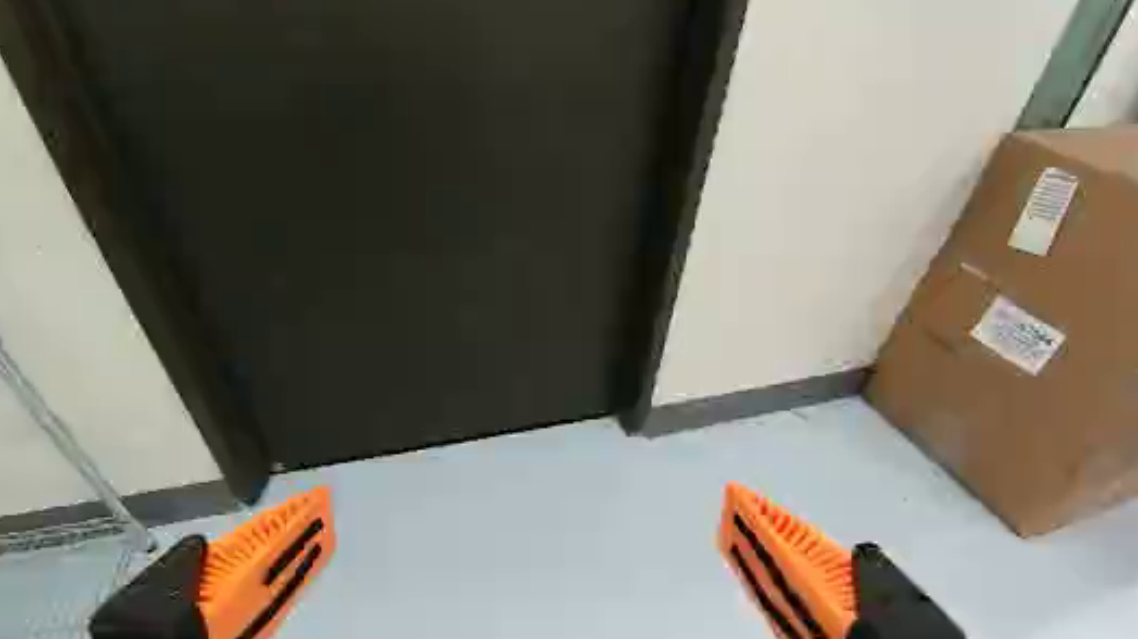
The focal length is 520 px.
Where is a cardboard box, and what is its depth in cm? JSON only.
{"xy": [987, 416], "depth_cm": 114.4}
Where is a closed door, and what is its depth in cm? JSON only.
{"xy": [365, 164], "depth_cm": 86.1}
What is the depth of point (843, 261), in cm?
116.3
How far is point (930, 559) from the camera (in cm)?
108.1
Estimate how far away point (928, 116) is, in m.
0.991
